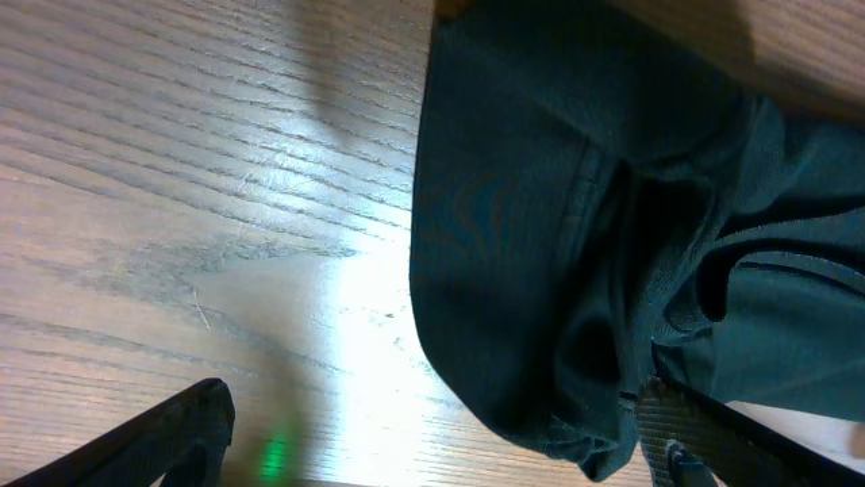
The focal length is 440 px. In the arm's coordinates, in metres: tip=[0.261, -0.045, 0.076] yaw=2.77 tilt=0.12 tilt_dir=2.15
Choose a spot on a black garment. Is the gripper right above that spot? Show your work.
Black garment: pixel (641, 207)
Spot straight below the gripper: (413, 218)
Offset right in the image ≈ 0.083 m
Offset up in the image ≈ 0.009 m
Image right, in the arm's axes = (cos(yaw), sin(yaw)) = (cos(2.77), sin(2.77)) = (-0.932, 0.363)
Image up, in the arm's axes = (-sin(yaw), cos(yaw)) = (-0.363, -0.932)
Move = offset right * image right + offset up * image up = 0.083 * (-0.932, 0.363) + 0.009 * (-0.363, -0.932) = (-0.081, 0.022) m
Target = tip + move = (0.261, -0.045) + (-0.081, 0.022) = (0.180, -0.023) m
Distance to move = sqrt((-0.081)^2 + 0.022^2) = 0.084 m
Lined up (within 0.02 m)? 0.084 >= 0.02, so no
